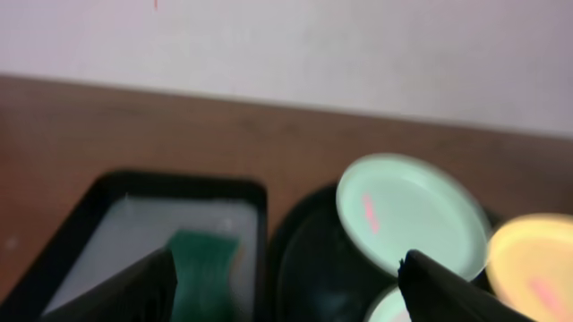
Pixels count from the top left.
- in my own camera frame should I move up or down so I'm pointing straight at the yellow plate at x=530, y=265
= down
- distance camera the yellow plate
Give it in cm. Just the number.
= 32.0
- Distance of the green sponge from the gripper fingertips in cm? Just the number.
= 18.9
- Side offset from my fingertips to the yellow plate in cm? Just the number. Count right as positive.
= 26.9
